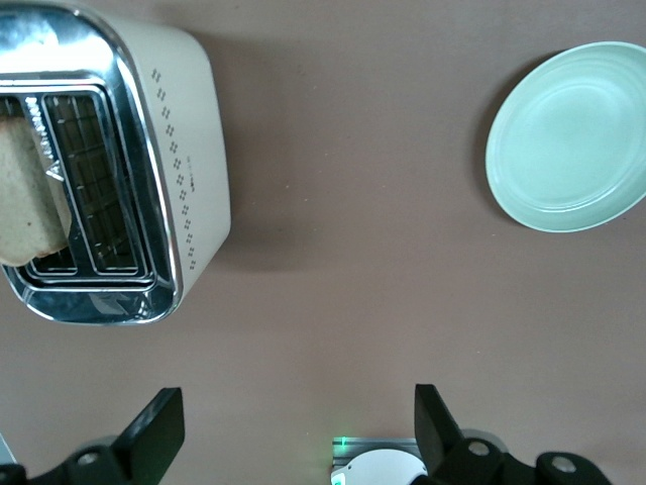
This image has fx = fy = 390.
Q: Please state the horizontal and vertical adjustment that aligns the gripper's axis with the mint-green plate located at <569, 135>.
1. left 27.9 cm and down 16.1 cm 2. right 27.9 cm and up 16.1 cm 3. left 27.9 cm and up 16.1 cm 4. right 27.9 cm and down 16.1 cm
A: 2.
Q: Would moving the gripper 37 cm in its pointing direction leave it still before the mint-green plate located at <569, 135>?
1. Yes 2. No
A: 2.
